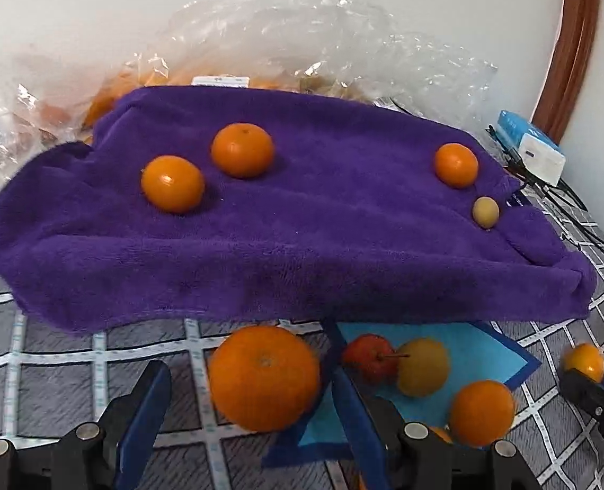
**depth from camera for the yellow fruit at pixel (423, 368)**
11.9 centimetres

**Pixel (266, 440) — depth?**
10.3 centimetres

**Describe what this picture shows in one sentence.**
Oranges and other small round fruits lie on a draped cloth and on the covered surface in front of it, with gripper fingers at the bottom edge and clear plastic bags behind.

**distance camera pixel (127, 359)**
11.4 centimetres

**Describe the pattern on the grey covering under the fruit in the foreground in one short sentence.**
It has a grid of pale crossing lines.

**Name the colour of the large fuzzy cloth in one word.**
Purple

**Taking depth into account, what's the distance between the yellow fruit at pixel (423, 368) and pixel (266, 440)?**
6.8 centimetres

